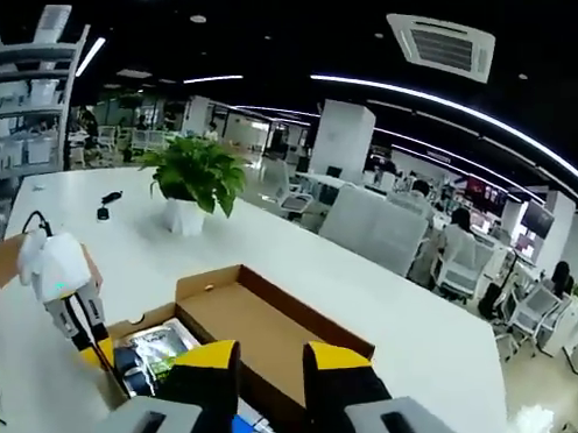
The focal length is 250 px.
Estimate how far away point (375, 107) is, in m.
4.516
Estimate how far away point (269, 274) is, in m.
0.697
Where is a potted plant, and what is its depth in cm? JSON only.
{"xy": [198, 175], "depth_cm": 71.1}
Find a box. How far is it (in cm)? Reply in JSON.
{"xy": [228, 303], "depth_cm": 41.7}
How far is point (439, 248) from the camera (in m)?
2.055
